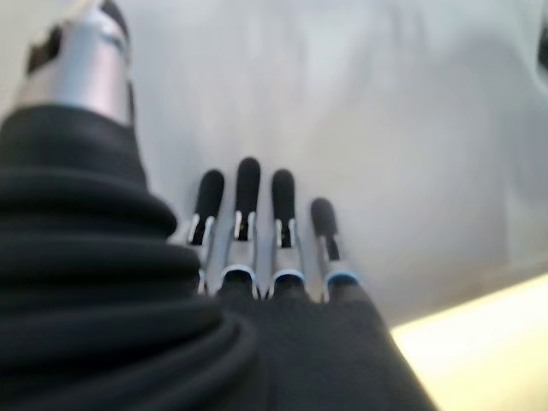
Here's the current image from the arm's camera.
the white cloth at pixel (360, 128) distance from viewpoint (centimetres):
15.0
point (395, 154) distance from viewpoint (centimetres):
14.7
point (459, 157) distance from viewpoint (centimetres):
14.4
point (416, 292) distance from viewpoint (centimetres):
13.3
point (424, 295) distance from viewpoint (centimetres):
13.3
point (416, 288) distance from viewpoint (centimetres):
13.4
